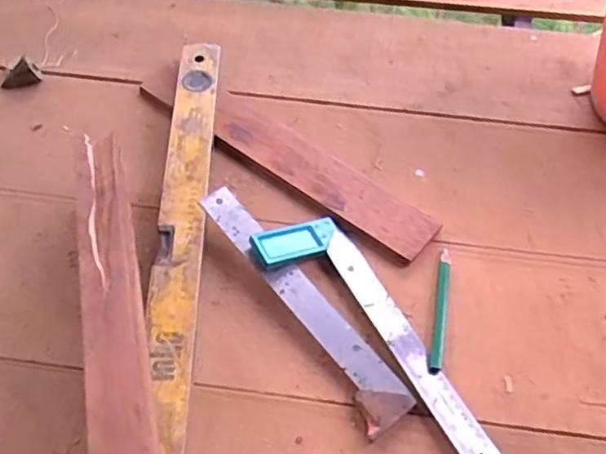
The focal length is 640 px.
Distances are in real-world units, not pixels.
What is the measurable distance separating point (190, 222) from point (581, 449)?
1.426ft

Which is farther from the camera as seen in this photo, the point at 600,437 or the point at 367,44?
the point at 367,44

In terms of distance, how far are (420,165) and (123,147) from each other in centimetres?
35.2

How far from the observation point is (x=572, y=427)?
0.586 m

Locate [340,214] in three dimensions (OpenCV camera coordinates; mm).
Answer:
(42, -14, 705)

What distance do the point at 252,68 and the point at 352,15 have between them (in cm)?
17.4

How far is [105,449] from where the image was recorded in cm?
46.3

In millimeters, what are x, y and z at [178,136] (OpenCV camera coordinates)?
(-145, -105, 738)

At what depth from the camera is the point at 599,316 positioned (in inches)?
25.75

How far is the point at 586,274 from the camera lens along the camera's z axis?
680mm

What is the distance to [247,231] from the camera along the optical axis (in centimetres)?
66.8

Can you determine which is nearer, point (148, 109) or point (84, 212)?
point (84, 212)

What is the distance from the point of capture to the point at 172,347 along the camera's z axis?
59.7 cm

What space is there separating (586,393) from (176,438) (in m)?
0.382

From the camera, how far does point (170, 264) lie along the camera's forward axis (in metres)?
0.645

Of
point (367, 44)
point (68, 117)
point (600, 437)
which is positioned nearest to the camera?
point (600, 437)

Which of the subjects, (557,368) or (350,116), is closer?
(557,368)

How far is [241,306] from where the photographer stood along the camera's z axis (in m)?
0.646

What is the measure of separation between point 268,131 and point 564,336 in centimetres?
39.9

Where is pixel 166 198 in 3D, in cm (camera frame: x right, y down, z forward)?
(-14.8, -3.1, 69.0)

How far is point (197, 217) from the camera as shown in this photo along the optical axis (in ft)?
2.223

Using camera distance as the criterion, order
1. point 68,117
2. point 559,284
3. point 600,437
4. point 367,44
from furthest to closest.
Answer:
point 367,44 > point 68,117 > point 559,284 > point 600,437

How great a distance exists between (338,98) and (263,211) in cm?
20.6
